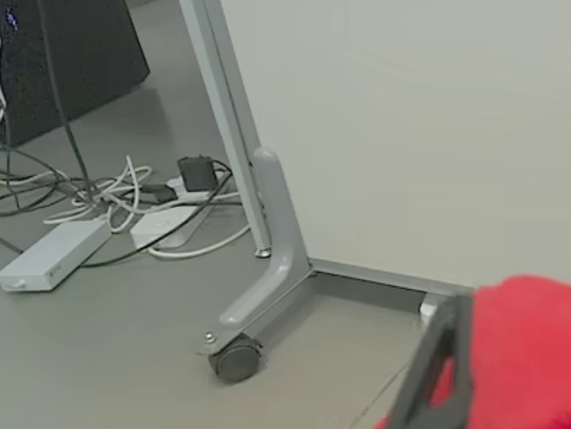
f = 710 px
| range to the black box at column 25, row 26 (centimeters) | 194 |
| the spot at column 170, row 389 depth value (centimeters) | 97 |
| the spot at column 378, row 220 z distance from camera (centimeters) | 91 |
